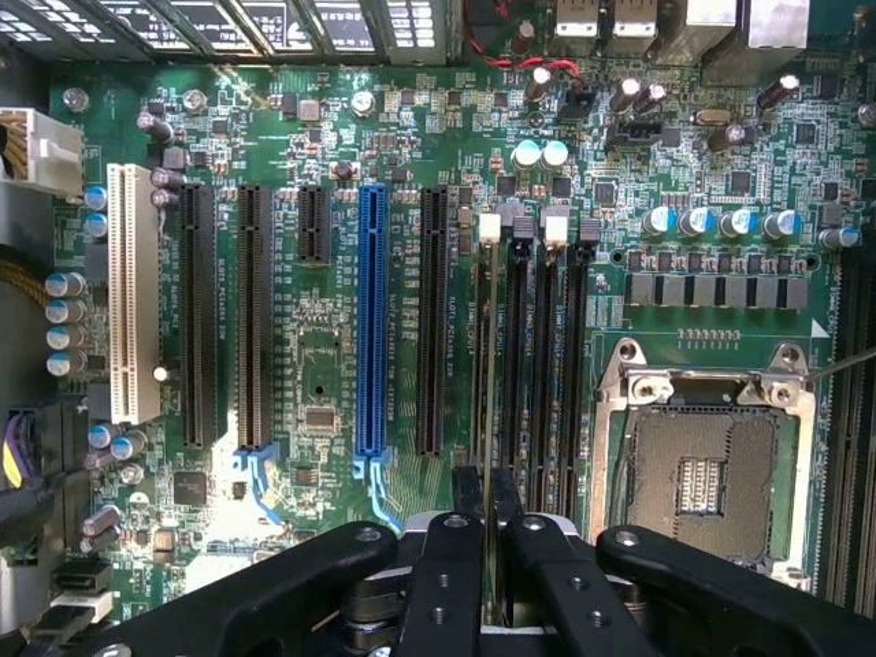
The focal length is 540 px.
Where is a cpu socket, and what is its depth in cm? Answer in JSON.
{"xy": [704, 479], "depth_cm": 18.7}
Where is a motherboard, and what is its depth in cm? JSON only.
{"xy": [330, 355], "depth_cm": 18.8}
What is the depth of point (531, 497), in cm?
18.7
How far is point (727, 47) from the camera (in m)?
0.16
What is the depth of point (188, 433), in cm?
18.0
